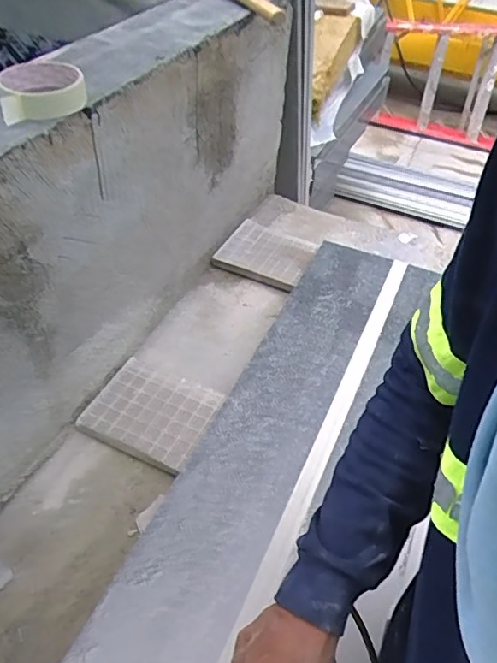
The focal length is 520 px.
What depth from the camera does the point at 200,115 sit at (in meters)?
0.74

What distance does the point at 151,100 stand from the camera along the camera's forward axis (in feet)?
2.05

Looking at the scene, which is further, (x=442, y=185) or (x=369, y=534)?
(x=442, y=185)

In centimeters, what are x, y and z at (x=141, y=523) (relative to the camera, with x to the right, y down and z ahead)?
(-12.8, 23.0, 62.0)

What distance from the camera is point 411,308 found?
863 mm

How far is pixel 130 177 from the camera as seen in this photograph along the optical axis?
634mm

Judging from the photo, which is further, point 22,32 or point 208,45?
point 22,32

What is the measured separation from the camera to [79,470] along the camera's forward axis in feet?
2.17

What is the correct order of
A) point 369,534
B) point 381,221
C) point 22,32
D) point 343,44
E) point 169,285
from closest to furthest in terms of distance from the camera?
point 369,534 < point 169,285 < point 22,32 < point 343,44 < point 381,221

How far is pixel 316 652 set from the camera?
0.36 m

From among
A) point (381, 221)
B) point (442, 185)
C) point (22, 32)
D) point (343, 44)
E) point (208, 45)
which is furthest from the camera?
point (442, 185)

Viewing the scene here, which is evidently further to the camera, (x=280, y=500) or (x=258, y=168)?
(x=258, y=168)

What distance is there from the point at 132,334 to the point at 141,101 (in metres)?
0.32

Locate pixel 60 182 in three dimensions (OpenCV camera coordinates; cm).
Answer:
(-19.1, -15.0, 53.8)

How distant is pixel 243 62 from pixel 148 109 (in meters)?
0.24

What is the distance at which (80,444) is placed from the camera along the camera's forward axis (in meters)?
0.68

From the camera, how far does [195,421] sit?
708 mm

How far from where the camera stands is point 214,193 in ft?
2.89

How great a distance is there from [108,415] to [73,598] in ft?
0.74

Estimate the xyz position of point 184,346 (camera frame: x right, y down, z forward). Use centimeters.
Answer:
(-10.1, 2.3, 82.3)

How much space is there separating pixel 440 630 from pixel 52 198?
1.643 feet

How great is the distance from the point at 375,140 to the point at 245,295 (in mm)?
2136

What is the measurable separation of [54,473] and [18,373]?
0.15 meters
